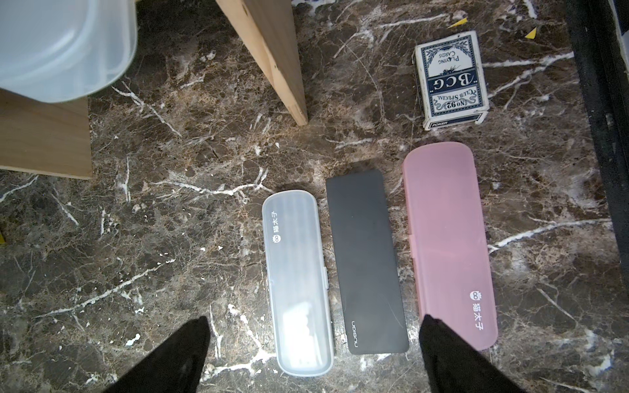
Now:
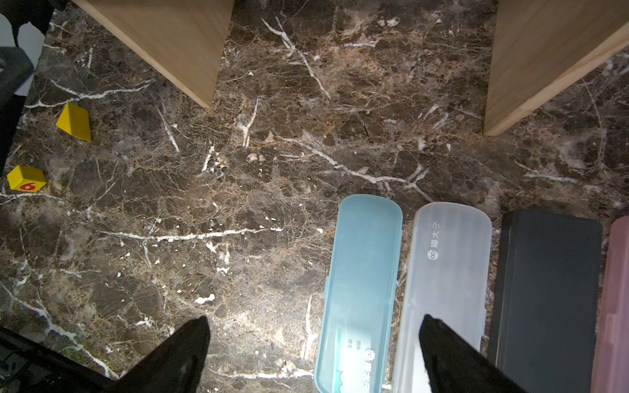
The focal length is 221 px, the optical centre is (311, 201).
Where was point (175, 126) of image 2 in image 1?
[69, 204]
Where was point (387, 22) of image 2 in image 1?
[207, 56]
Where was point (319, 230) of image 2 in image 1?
[202, 249]
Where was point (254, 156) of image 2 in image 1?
[137, 207]
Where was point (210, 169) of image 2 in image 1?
[107, 230]
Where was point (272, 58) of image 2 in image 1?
[128, 118]
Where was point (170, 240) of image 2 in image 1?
[92, 302]
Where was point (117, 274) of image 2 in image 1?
[59, 348]
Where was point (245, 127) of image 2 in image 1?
[124, 184]
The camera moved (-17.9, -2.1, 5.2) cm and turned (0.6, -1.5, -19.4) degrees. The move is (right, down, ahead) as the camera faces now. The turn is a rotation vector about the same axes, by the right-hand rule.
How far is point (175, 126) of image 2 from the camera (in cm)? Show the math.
In image 1: (69, 204)
Lens distortion: small
Without the rotation = (69, 204) rotated by (-0.6, 1.5, 19.4) degrees = (94, 129)
Shift in x = 94 - 175 = -81 px
Pixels from centre = 94 - 311 = -217 px
Depth = (focal length * move right - pixels from centre * move ahead) / shift = (221 * (-17.9) - (-217) * 5.2) / (-81) = (-3955.9 - (-1128.4)) / (-81) = -2827.5 / (-81) = 34.9 cm
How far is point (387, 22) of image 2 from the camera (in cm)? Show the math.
In image 1: (207, 56)
Lens distortion: small, but non-square pixels can throw off triangulation
Estimated depth: about 30.1 cm
